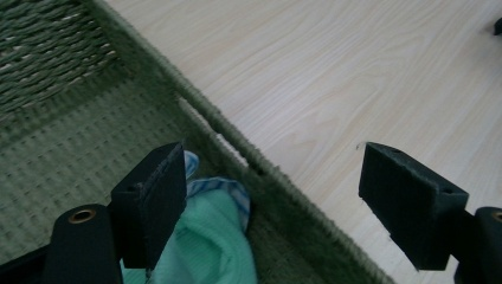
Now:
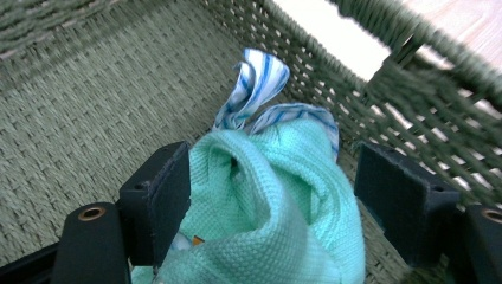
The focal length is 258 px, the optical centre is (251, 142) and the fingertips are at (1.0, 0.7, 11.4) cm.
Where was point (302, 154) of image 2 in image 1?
[212, 222]
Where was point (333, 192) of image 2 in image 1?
[235, 253]
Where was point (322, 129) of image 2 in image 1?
[232, 199]
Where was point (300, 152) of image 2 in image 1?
[210, 220]
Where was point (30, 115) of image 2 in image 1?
out of view
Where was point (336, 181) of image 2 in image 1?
[237, 244]
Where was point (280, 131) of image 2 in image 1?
[196, 203]
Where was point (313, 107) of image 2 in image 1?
[226, 180]
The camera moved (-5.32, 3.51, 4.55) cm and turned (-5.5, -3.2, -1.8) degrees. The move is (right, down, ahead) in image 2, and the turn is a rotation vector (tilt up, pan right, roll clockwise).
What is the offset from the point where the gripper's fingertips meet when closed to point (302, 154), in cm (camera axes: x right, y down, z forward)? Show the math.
Same point in image 1: (212, 222)
Lens distortion: small
Without the rotation = (212, 222) rotated by (5.5, 3.2, 1.8) degrees = (225, 194)
Disparity in x = 225 - 302 = -77 px
Pixels from centre = 225 - 251 = -26 px
Depth = (focal length × move right - pixels from centre × move ahead) / disparity = (258 × (-5.32) - (-26) × 4.55) / (-77) = (-1372.56 - (-118.3)) / (-77) = -1254.26 / (-77) = 16.3 cm
Right of the camera = (x - centre x) × depth / focal length = (302 - 251) × 16.3 / 258 = 3.2 cm
Down from the camera = (y - centre y) × depth / focal length = (154 - 142) × 16.3 / 258 = 0.8 cm
From the fingertips = (right, down, depth) - fingertips = (3.2, 0.8, 16.3) - (1.0, 0.7, 11.4) = (2.2, 0.1, 4.9) cm
Is that point where the fingertips would close? no
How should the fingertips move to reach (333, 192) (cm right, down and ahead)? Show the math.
Same point in image 1: (235, 253)
Lens distortion: small
Without the rotation = (235, 253) rotated by (5.5, 3.2, 1.8) degrees = (247, 224)
Disparity in x = 247 - 333 = -86 px
Pixels from centre = 247 - 251 = -4 px
Depth = (focal length × move right - pixels from centre × move ahead) / disparity = (258 × (-5.32) - (-4) × 4.55) / (-86) = (-1372.56 - (-18.2)) / (-86) = -1354.36 / (-86) = 15.7 cm
Right of the camera = (x - centre x) × depth / focal length = (333 - 251) × 15.7 / 258 = 5.0 cm
Down from the camera = (y - centre y) × depth / focal length = (192 - 142) × 15.7 / 258 = 3.0 cm
From the fingertips = (right, down, depth) - fingertips = (5.0, 3.0, 15.7) - (1.0, 0.7, 11.4) = (4.0, 2.3, 4.3) cm
Is that point where the fingertips would close? no
